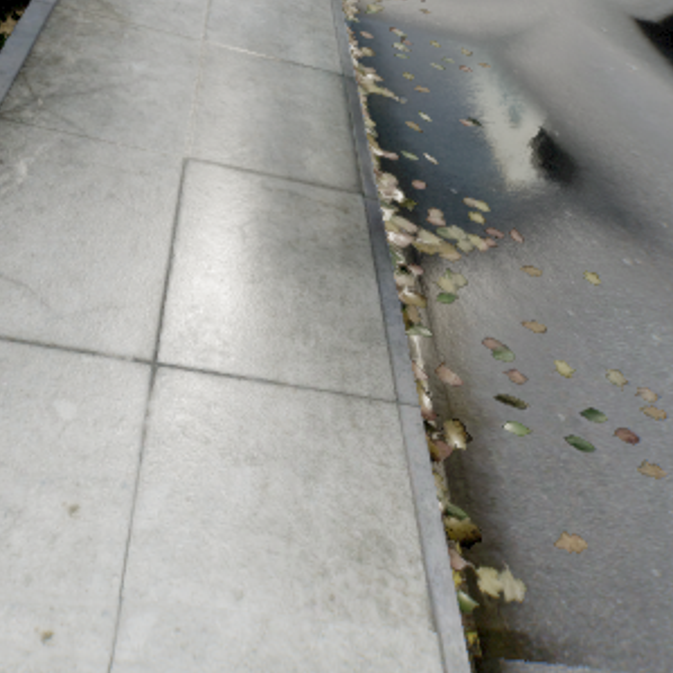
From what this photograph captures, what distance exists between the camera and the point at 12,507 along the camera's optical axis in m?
3.00

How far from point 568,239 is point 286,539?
396cm

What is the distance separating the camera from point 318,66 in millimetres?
6505

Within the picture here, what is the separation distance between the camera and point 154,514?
320cm

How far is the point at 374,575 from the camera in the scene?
11.1 ft

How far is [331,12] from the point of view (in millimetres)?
7460

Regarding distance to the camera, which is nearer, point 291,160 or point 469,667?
point 469,667

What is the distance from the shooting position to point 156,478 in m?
3.31

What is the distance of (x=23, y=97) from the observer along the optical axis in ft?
15.7

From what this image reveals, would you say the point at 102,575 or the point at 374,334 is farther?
the point at 374,334

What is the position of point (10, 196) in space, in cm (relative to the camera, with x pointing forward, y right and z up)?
(412, -198, 85)

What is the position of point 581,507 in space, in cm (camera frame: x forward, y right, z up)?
(432, 134, -91)

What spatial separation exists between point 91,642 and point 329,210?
3.16 metres

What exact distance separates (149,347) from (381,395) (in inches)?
50.9

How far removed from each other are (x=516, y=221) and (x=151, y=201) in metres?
3.14

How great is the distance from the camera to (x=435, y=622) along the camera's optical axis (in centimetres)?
335

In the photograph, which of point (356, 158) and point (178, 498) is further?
point (356, 158)

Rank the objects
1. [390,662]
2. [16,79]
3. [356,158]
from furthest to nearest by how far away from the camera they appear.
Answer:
[356,158] → [16,79] → [390,662]

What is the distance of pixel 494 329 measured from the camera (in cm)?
510

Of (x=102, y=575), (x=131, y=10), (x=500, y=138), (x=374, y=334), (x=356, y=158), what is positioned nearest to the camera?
(x=102, y=575)

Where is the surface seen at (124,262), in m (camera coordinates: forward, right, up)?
(4.09, -1.24, 0.45)

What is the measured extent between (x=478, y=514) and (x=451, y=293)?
1.67 metres

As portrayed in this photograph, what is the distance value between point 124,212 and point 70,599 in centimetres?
235
